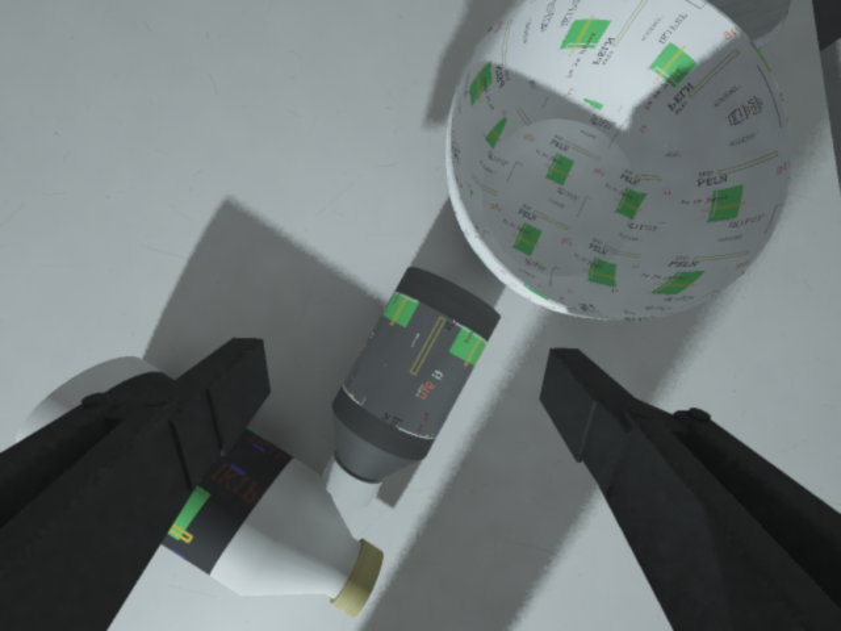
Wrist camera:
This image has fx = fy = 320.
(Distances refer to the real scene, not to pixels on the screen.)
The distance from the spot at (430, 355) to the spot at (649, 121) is 19.6 cm.
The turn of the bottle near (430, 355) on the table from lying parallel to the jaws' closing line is 63°.
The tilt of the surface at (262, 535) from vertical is 68°.
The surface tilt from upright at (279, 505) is 43°.
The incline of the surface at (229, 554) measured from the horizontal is 3°.
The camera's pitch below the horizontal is 87°.
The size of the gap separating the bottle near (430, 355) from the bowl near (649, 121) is 1.4 cm.
